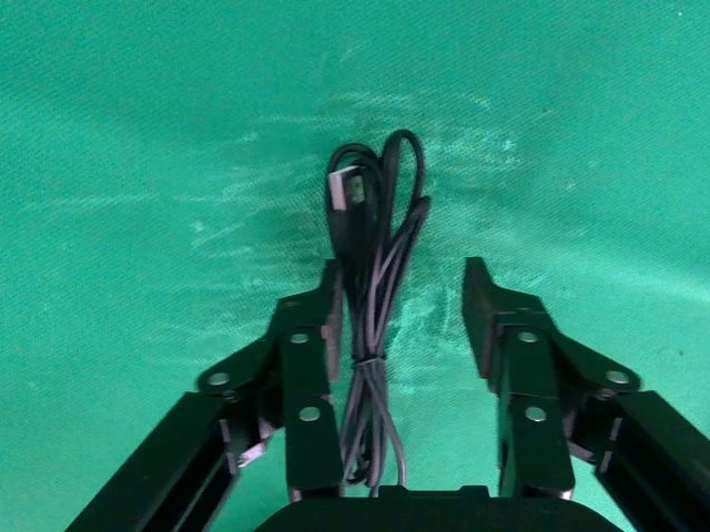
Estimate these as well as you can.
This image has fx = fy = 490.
* **straight-line distance the surface at (444, 32) to the surface at (554, 156):** 5.7 cm
* **nearest to cam (the surface at (327, 329)|the surface at (554, 156)):** the surface at (327, 329)
* **sensor-to-surface at (444, 32) distance:** 15.4 cm
* **lens-to-surface at (433, 479) distance:** 20.6 cm
* **the surface at (444, 357) range from camera:** 18.9 cm
